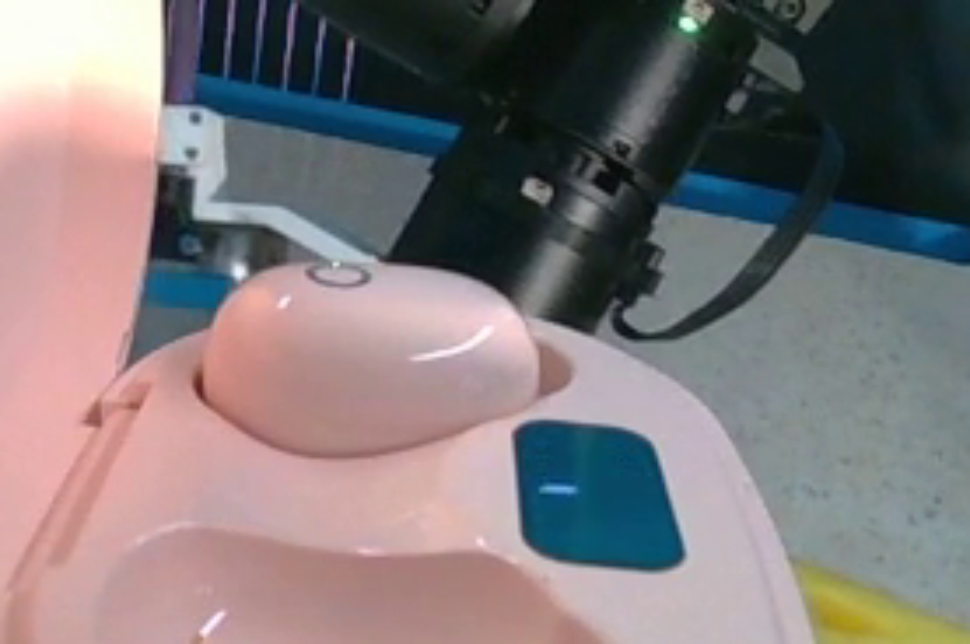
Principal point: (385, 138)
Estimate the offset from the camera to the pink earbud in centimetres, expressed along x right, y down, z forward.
-0.3, 1.4, 8.9

